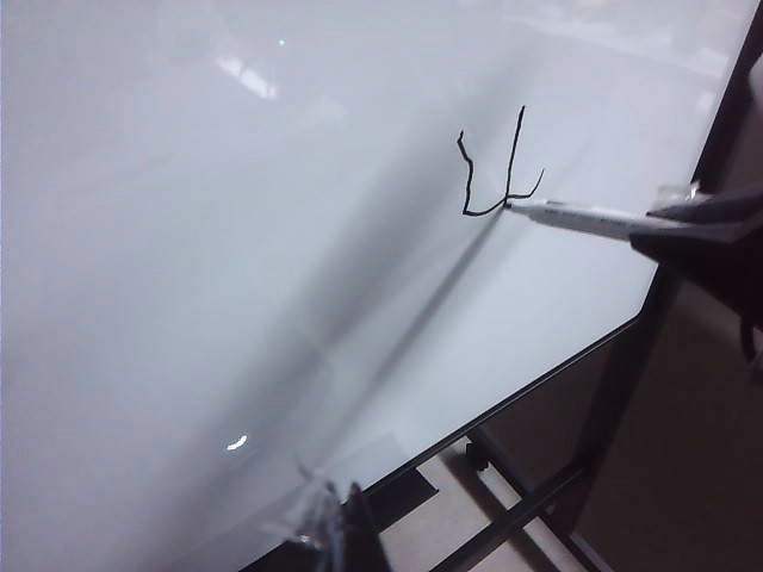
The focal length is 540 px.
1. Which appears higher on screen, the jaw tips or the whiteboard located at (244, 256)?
the whiteboard located at (244, 256)
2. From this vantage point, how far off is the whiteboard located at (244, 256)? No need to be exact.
259 mm
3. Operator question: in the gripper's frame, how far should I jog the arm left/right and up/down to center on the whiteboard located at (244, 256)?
left 62 mm / down 33 mm
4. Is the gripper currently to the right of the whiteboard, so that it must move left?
yes
